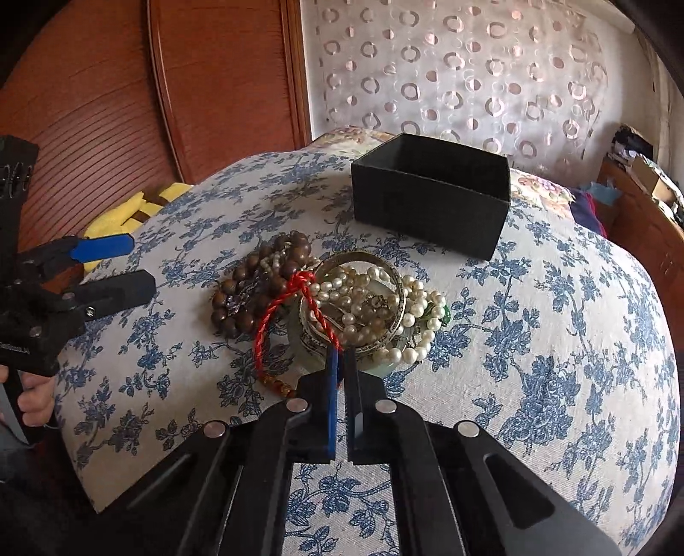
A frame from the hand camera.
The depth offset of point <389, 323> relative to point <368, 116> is -168 centimetres.
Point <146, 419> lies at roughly 12 centimetres from the camera.
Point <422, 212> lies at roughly 19 centimetres from the camera.
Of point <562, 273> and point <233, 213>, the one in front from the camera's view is point <562, 273>.
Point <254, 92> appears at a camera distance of 86 centimetres.
